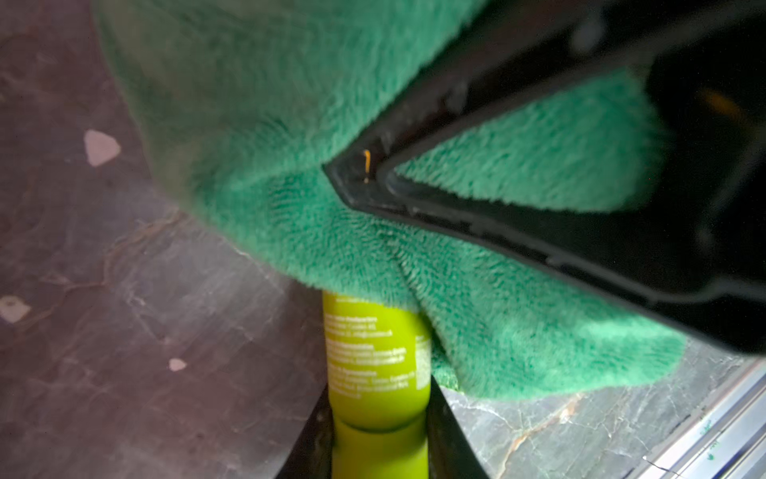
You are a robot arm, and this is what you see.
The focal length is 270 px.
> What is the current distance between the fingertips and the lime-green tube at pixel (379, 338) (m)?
about 0.034 m
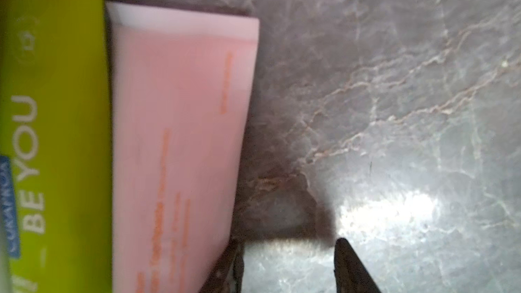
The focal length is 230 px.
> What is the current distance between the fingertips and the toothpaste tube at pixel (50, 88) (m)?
about 0.097 m
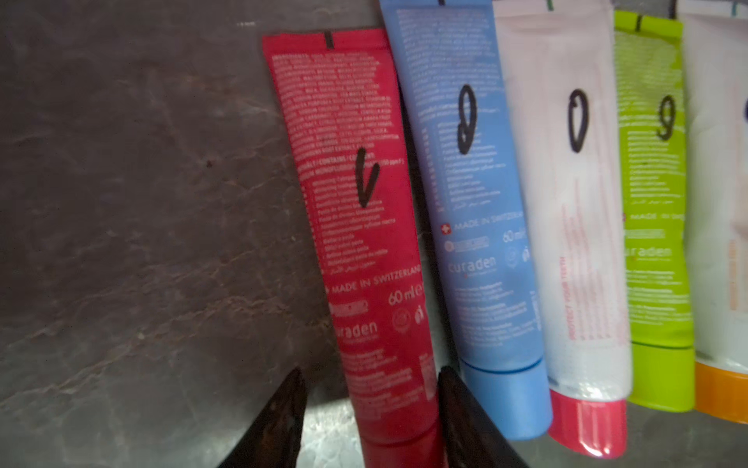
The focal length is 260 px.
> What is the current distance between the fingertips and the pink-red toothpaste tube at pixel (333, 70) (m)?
about 0.103 m
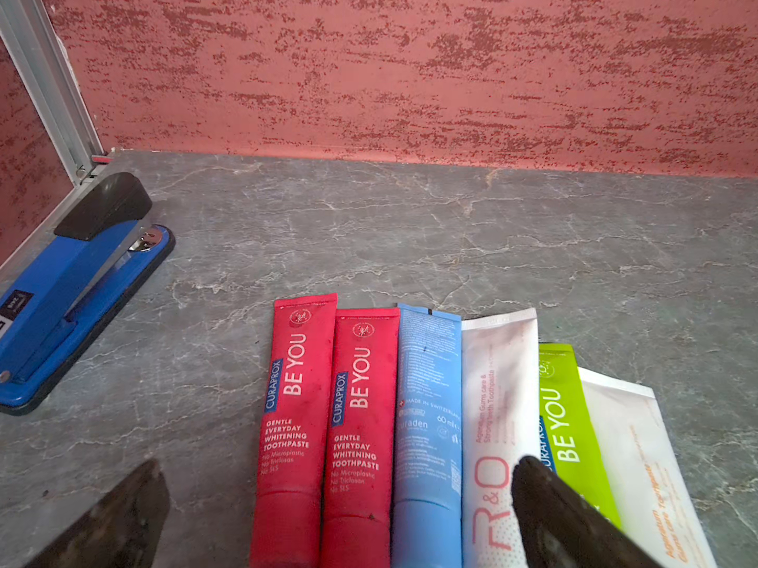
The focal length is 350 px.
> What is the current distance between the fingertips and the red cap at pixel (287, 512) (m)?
about 0.067 m
